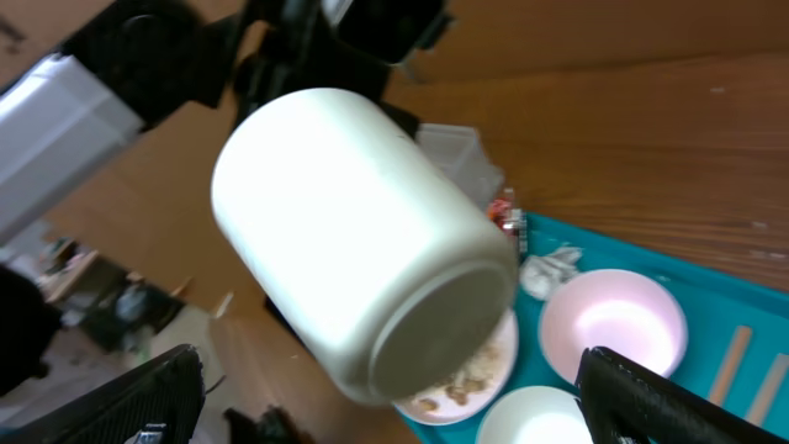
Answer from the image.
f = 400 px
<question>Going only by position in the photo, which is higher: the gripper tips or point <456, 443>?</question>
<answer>The gripper tips</answer>
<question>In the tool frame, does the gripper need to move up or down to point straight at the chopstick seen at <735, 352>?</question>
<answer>down</answer>
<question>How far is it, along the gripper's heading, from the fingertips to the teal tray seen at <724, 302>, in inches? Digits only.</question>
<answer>8.9</answer>
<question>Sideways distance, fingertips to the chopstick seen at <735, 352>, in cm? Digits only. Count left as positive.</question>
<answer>-28.7</answer>
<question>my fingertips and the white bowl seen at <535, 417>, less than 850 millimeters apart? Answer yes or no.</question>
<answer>Yes</answer>
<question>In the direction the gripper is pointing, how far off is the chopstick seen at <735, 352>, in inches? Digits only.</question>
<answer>7.3</answer>
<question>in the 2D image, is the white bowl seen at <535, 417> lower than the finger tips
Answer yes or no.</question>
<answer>Yes</answer>
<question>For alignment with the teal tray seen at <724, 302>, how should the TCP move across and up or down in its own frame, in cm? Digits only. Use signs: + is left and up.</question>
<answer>-30.0, -14.5</answer>
